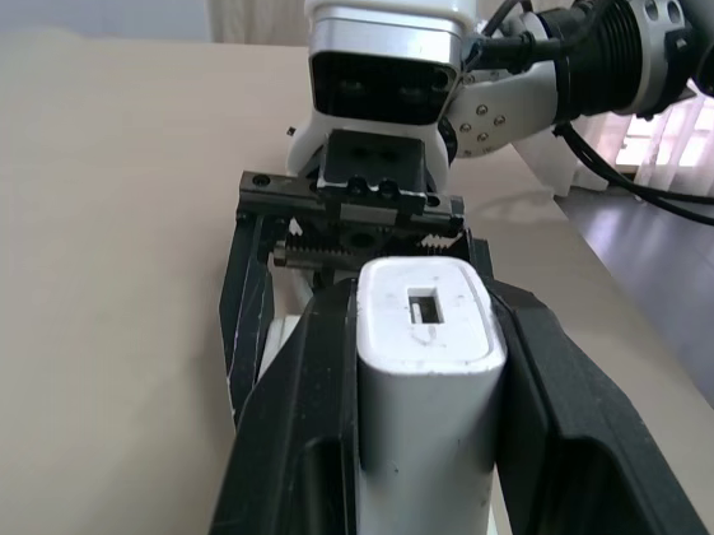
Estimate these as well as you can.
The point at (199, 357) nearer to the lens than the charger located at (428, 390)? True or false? false
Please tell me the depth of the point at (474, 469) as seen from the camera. approx. 7.5 centimeters
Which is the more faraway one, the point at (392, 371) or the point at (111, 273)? the point at (111, 273)
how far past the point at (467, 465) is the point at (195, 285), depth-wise approx. 14.9 centimeters
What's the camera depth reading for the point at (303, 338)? approx. 7.5 centimeters
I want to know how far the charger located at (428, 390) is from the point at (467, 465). approx. 1.5 centimeters
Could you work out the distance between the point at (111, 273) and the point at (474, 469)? approx. 20.2 centimeters
